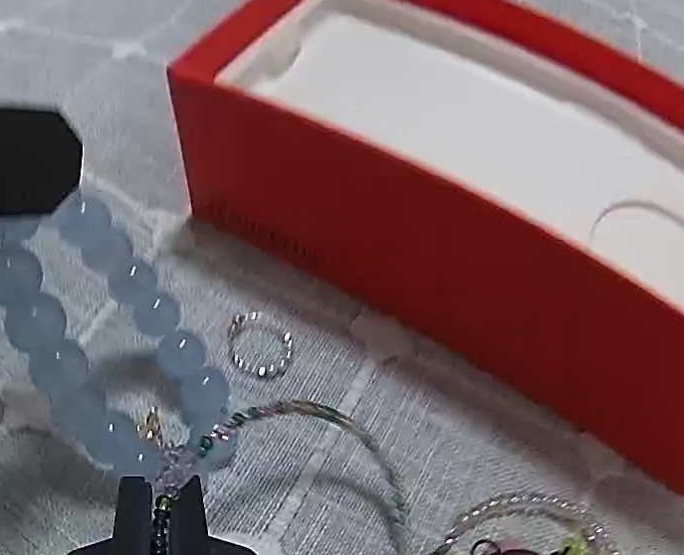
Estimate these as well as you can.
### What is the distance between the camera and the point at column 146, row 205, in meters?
Estimated at 0.184 m.

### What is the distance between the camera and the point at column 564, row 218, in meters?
Estimated at 0.151 m.

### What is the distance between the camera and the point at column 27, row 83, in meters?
Estimated at 0.219 m.

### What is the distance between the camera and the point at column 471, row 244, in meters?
Estimated at 0.128 m.

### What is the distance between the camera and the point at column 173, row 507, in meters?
Estimated at 0.103 m.

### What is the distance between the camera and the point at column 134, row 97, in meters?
Estimated at 0.215 m.

